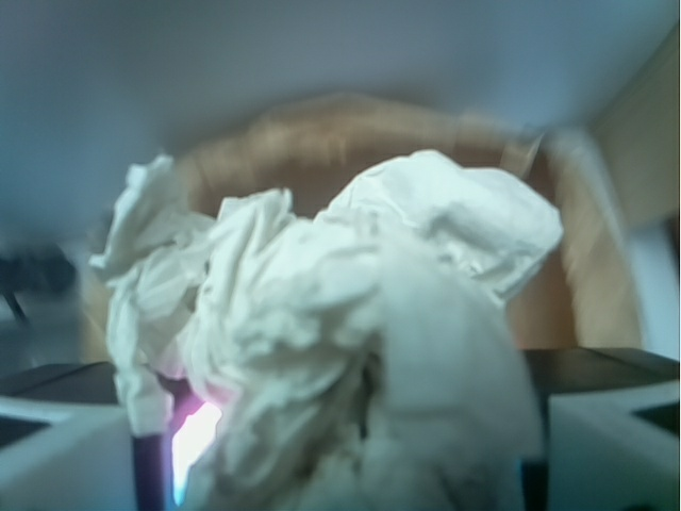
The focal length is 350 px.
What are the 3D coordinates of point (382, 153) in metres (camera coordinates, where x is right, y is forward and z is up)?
(0.037, 0.219, 0.067)

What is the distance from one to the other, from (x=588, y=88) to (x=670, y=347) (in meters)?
0.180

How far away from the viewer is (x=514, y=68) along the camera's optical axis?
201 millimetres

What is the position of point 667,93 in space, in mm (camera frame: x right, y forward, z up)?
(188, 165, 92)

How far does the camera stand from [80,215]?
0.295 meters

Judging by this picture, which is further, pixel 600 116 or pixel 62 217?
pixel 62 217

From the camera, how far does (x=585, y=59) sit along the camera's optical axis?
19.0 cm

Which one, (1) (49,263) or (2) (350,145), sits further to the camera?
(1) (49,263)

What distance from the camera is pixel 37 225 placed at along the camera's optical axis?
11.20 inches

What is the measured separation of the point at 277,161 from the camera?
0.221 meters

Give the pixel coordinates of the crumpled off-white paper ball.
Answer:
[341,341]

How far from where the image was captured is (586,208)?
22.2cm

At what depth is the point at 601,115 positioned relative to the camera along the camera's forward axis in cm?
22.3

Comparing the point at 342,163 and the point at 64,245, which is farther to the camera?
the point at 64,245

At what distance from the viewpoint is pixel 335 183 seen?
0.783 ft

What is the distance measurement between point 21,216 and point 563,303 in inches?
16.40

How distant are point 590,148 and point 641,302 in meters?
0.110

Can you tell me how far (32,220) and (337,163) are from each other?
0.872 feet
